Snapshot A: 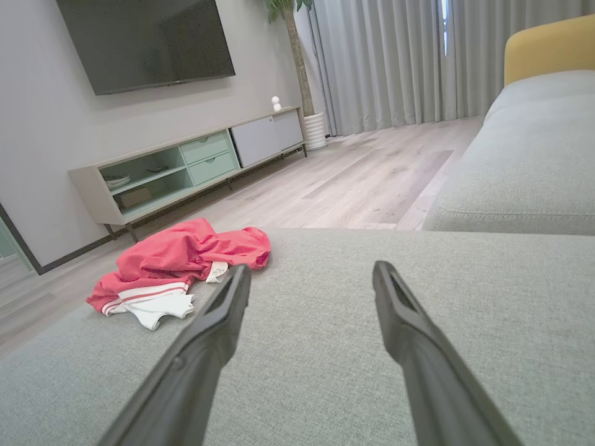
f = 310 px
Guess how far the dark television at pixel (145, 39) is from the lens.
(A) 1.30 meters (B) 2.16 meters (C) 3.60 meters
B
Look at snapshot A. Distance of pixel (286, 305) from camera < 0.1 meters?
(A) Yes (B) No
B
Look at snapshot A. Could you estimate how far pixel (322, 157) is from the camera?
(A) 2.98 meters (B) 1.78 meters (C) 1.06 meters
A
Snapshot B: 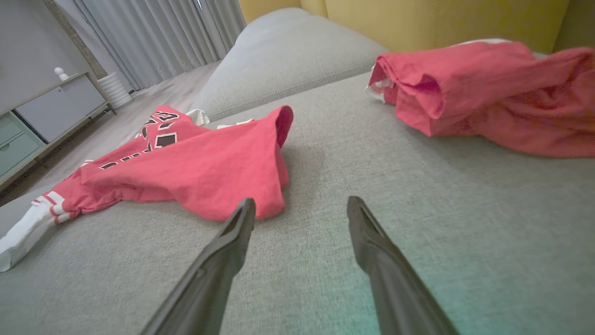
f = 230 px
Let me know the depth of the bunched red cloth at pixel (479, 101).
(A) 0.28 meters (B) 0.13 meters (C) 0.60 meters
B
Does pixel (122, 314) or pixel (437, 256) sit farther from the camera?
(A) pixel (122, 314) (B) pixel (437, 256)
A
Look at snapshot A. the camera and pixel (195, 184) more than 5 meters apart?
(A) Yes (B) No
B
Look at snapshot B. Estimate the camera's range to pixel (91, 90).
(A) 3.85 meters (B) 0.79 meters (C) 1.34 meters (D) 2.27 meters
D
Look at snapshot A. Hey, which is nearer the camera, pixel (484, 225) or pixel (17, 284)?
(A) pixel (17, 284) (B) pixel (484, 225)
B
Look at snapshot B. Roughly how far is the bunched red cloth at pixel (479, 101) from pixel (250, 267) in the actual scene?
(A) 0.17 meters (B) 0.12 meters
A
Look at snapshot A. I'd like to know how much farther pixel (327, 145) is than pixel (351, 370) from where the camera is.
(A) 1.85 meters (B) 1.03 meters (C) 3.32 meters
C
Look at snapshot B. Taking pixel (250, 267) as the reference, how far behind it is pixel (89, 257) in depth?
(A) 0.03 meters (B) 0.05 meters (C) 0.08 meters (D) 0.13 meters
B
